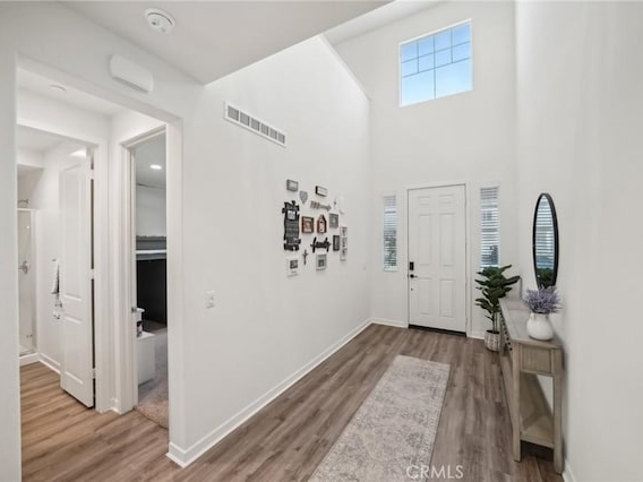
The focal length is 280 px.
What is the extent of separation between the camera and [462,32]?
4475 mm

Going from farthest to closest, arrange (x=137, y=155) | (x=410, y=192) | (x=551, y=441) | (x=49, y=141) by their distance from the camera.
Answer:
(x=410, y=192)
(x=137, y=155)
(x=49, y=141)
(x=551, y=441)

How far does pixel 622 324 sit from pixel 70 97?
364 centimetres

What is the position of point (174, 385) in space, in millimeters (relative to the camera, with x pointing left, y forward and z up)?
(1000, 1936, -992)

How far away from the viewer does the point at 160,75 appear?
5.72 feet

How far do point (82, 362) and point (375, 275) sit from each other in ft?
13.3

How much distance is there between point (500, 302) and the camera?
307 centimetres

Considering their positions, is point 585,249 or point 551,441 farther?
point 551,441

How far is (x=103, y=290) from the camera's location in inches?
96.4

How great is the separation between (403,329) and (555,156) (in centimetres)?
336

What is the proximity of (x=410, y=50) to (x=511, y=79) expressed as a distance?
71.6 inches

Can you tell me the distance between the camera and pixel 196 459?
6.27ft

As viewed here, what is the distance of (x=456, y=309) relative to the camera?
4.32 metres

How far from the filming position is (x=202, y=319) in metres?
2.01

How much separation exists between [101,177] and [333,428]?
2.88 m

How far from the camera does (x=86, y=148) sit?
8.28 feet

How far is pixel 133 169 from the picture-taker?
8.15 feet

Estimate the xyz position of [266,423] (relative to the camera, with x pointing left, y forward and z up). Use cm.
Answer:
(44, 228, -149)

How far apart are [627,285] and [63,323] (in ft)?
13.5

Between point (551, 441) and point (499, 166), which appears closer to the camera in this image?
point (551, 441)

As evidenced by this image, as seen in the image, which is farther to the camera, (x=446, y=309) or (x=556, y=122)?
(x=446, y=309)

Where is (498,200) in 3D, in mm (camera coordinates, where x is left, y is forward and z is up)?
(-2650, 4042, 598)

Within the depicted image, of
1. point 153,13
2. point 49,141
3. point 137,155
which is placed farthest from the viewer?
point 137,155
